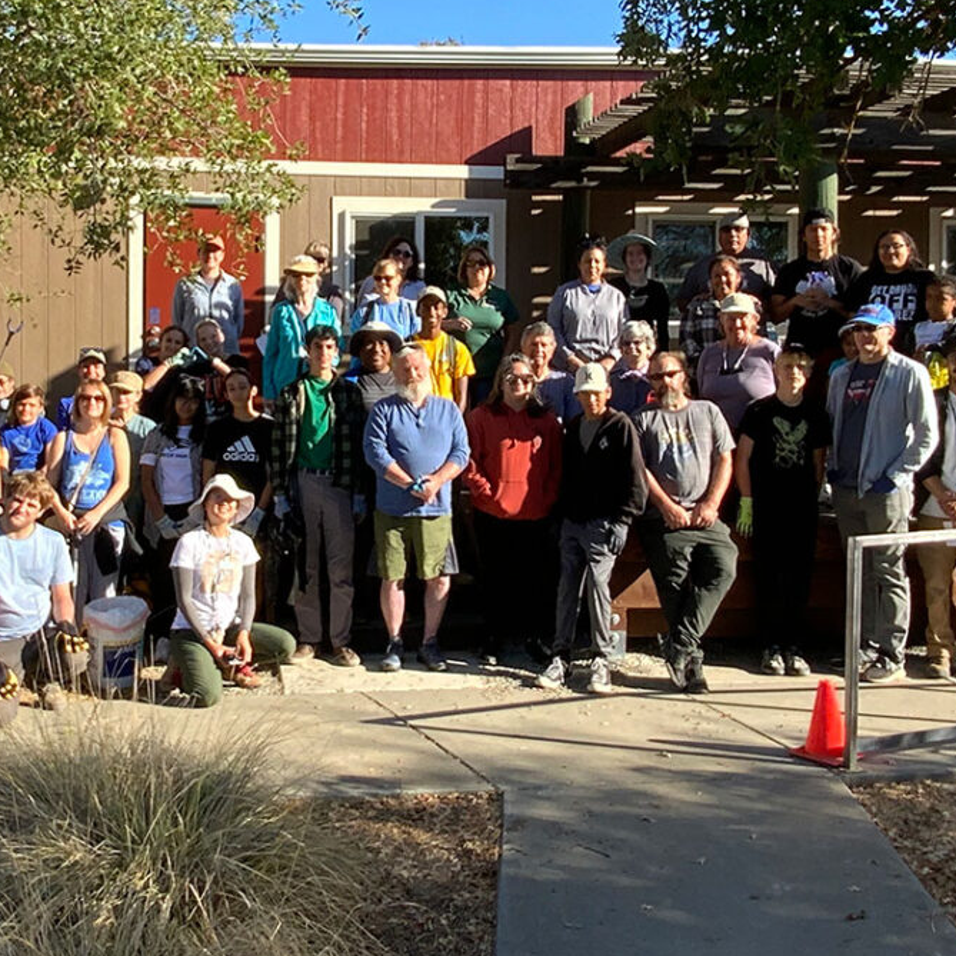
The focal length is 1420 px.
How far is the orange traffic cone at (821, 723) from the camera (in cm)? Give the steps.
Edge pixels: (833, 682), (806, 760)
Real size: about 34.8 cm
Apparent size = sqrt((833 - 806)^2 + (760 - 682)^2) = 83 px
Depth = focal length * real size / apparent size = 1420 * 34.8 / 83 = 595.4 cm
